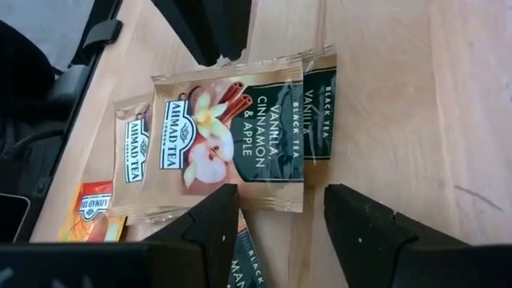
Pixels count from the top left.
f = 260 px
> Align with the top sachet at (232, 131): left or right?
left
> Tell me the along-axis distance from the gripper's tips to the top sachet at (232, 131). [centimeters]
1.4
